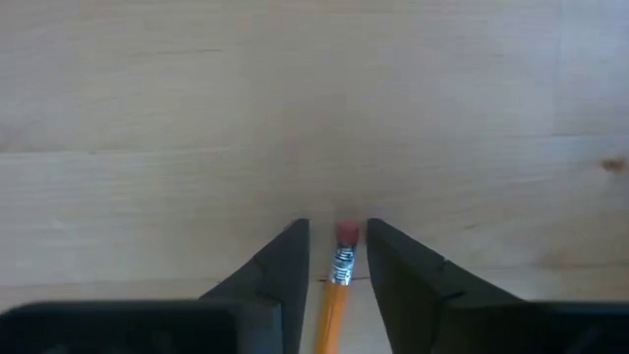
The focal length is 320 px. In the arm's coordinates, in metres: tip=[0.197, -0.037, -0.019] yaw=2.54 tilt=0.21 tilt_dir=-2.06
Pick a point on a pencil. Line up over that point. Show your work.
Pencil: at (338, 285)
Spot straight below the gripper: (344, 231)
Offset right in the image ~ -0.002 m
Offset up in the image ~ -0.016 m
Image right, in the arm's axes = (cos(yaw), sin(yaw)) = (cos(2.54), sin(2.54)) = (-0.824, 0.566)
Image up, in the arm's axes = (-sin(yaw), cos(yaw)) = (-0.566, -0.824)
Move = offset right * image right + offset up * image up = -0.002 * (-0.824, 0.566) + (-0.016) * (-0.566, -0.824) = (0.011, 0.012) m
Target = tip + move = (0.197, -0.037) + (0.011, 0.012) = (0.208, -0.025) m
Distance to move = sqrt(0.011**2 + 0.012**2) = 0.016 m
Lined up before moving (within 0.02 m)? 0.016 < 0.02, so yes
